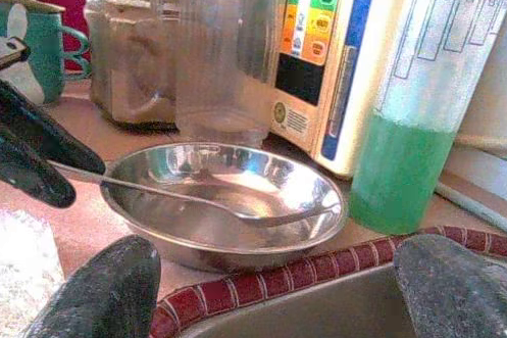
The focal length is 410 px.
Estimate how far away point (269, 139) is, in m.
0.433
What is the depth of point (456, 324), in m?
0.075
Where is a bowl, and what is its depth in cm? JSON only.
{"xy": [235, 229], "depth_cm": 29.6}
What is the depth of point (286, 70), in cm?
38.9
